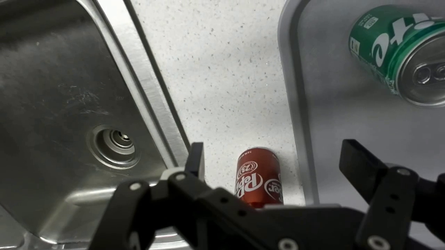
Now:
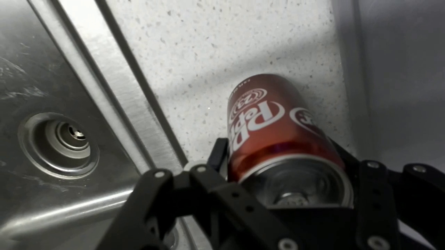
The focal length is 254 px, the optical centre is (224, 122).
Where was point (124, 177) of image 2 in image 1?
[155, 172]
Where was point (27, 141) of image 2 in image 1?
[92, 141]
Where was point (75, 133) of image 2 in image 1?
[123, 135]
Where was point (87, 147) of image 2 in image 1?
[132, 146]
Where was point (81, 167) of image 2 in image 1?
[126, 162]
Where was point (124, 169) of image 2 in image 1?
[156, 167]
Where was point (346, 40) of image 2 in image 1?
[297, 138]
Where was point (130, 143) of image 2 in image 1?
[172, 167]
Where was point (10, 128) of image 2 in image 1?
[82, 131]
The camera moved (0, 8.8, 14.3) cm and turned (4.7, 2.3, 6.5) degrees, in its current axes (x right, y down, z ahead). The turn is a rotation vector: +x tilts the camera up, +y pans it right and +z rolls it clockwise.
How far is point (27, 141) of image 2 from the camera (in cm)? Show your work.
Match in image 1: (92, 141)
Lens distortion: small
Without the rotation = (92, 141) rotated by (-4.7, -2.3, -6.5) degrees = (81, 179)
Disparity in x = 81 - 27 = 54 px
Pixels from centre = 81 - 224 = -143 px
Depth = (focal length × move right - pixels from centre × move ahead) / disparity = (254 × 0 - (-143) × 14.3) / 54 = (0 - (-2044.9)) / 54 = 2044.9 / 54 = 37.9 cm
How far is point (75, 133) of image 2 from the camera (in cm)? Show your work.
Match in image 1: (123, 135)
Lens distortion: small
Without the rotation = (123, 135) rotated by (-4.7, -2.3, -6.5) degrees = (113, 169)
Disparity in x = 113 - 75 = 38 px
Pixels from centre = 113 - 224 = -111 px
Depth = (focal length × move right - pixels from centre × move ahead) / disparity = (254 × 0 - (-111) × 14.3) / 38 = (0 - (-1587.3)) / 38 = 1587.3 / 38 = 41.8 cm
